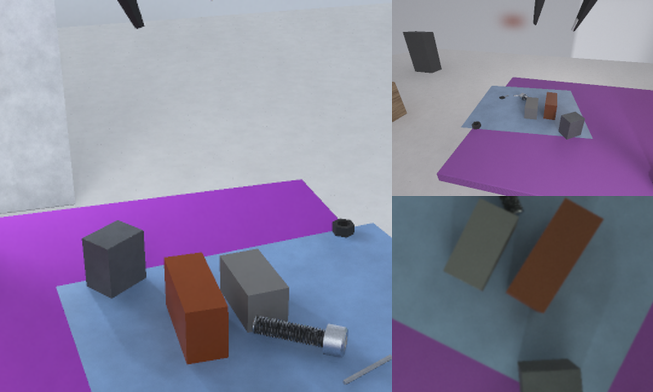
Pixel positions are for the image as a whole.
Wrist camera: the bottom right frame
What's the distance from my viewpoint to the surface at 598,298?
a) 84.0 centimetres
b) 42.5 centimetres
b
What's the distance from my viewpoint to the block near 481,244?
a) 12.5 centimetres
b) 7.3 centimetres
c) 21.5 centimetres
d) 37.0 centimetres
d
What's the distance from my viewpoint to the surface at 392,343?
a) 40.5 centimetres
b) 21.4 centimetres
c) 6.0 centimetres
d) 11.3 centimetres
a
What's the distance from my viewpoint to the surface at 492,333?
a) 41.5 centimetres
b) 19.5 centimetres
a
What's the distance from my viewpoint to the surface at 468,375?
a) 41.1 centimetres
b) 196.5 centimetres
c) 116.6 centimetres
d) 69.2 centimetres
a
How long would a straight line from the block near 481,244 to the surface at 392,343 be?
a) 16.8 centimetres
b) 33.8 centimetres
a
